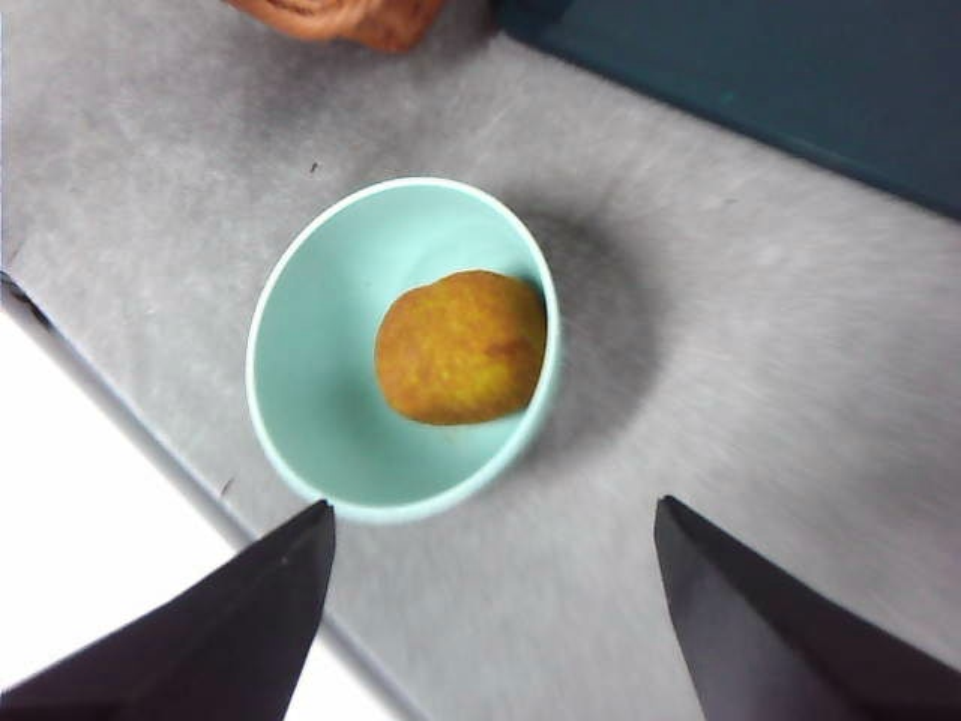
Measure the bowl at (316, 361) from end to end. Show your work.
Physical size ≈ 12.1 cm
Edges: (403, 179), (403, 520)
Apparent size = 520 − 179 = 341 px
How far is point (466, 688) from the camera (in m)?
0.25
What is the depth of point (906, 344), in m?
0.23
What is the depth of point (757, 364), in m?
0.24
